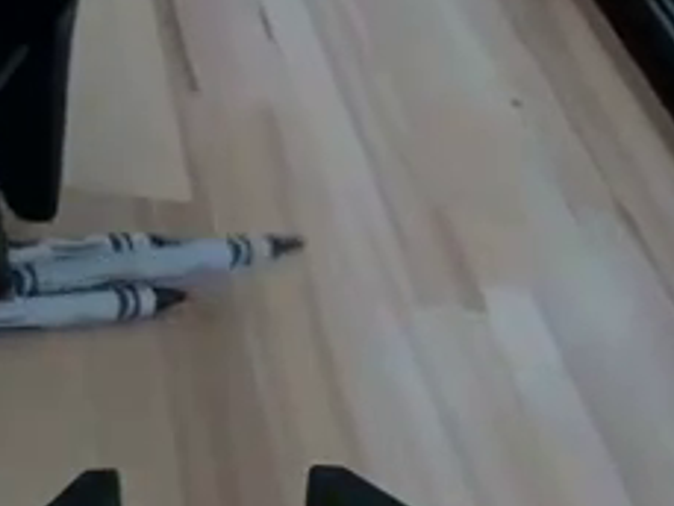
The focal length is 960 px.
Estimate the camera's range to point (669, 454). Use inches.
12.7 inches

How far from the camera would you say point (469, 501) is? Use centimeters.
26.7 centimeters

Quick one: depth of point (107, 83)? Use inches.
12.2 inches

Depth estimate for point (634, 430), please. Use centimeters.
32.1 centimeters

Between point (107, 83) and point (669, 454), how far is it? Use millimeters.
212 millimeters

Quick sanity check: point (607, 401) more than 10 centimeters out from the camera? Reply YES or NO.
YES

